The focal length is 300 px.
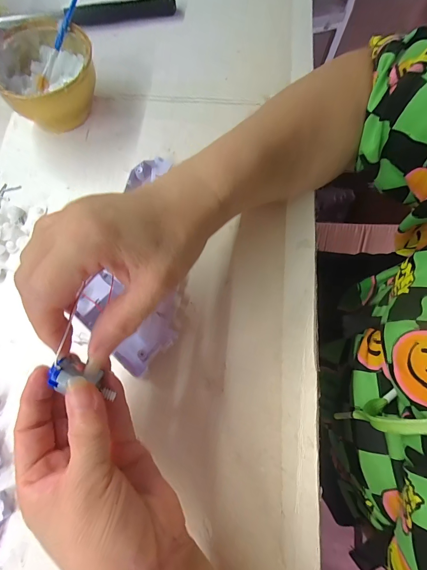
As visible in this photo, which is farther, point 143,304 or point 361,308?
point 361,308

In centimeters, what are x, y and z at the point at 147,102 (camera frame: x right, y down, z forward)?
(-7.4, -19.7, 32.8)

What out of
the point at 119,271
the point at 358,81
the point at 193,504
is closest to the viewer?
the point at 119,271

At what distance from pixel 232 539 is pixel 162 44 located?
48.0 cm

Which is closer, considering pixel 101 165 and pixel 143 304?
pixel 143 304

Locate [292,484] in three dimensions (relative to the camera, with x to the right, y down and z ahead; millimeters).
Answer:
(55, 141, 209)

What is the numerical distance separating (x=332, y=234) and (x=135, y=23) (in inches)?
22.21

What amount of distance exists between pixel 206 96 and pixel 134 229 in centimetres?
25.2

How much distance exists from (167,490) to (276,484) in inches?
3.42

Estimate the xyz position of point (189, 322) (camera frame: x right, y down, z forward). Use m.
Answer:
(-0.021, 0.032, 0.248)

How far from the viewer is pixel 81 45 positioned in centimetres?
30.0

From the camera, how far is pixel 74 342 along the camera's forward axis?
0.24 meters

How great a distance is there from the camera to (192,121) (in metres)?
0.33

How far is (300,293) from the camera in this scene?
25.9 cm

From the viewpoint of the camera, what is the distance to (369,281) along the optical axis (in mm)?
343

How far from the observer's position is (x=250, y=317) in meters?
0.25

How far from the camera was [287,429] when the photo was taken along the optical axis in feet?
0.73

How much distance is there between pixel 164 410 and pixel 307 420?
107 millimetres

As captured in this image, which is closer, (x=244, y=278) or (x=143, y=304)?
(x=143, y=304)

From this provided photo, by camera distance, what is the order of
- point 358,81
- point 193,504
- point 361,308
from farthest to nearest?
point 361,308, point 358,81, point 193,504

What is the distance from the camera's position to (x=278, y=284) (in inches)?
10.16

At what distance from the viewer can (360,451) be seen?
0.895 feet

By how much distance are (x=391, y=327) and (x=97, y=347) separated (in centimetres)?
22.4
